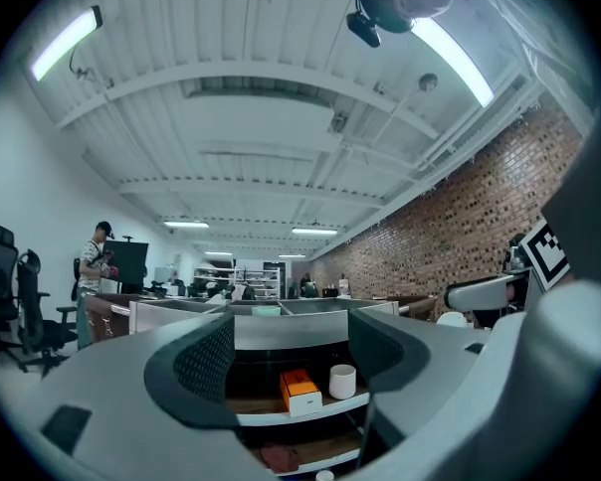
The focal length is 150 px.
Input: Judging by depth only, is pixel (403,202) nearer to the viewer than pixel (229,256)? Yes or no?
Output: Yes
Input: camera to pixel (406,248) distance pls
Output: 2.57 meters
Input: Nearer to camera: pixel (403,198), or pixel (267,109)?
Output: Pixel (267,109)
